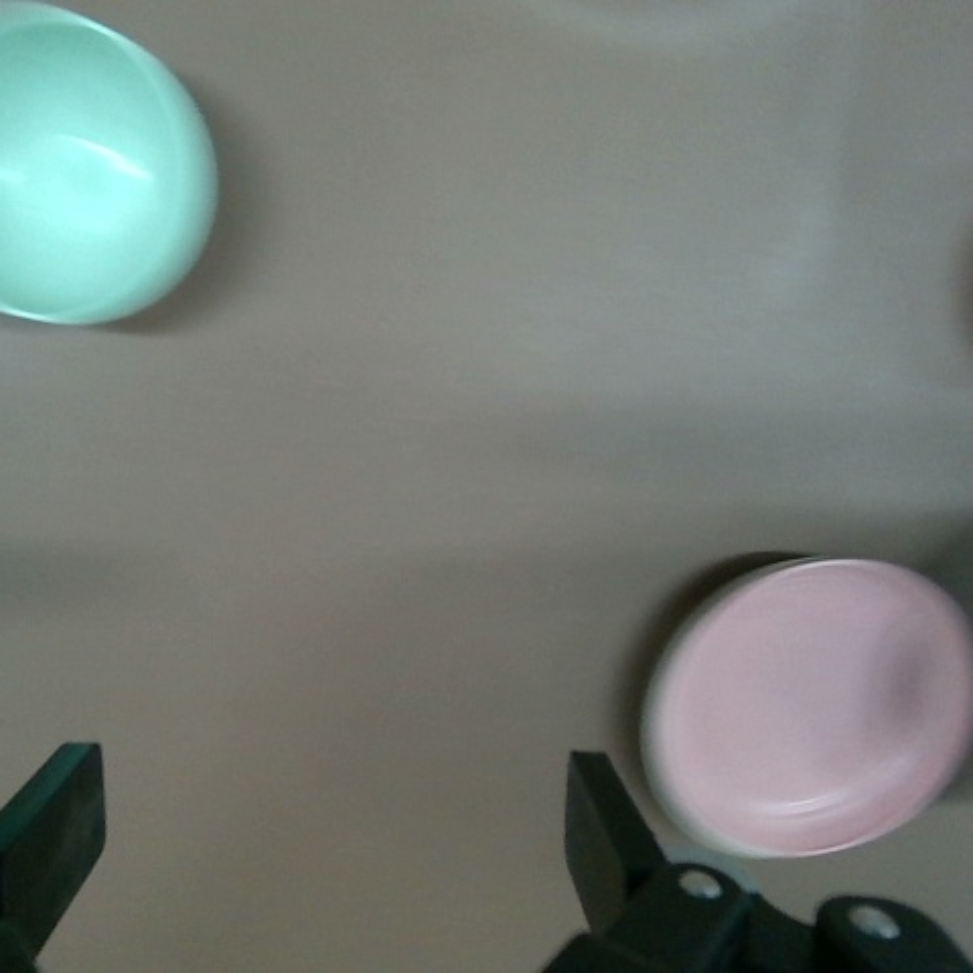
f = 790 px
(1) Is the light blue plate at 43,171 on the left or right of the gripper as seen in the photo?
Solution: left
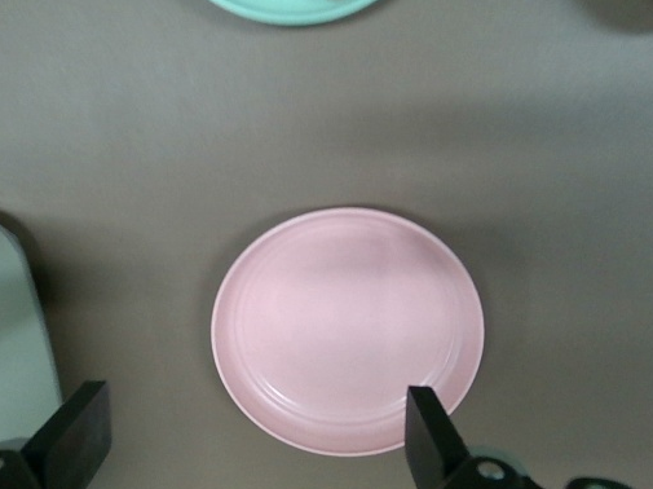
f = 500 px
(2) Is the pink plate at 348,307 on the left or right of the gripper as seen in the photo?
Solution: right
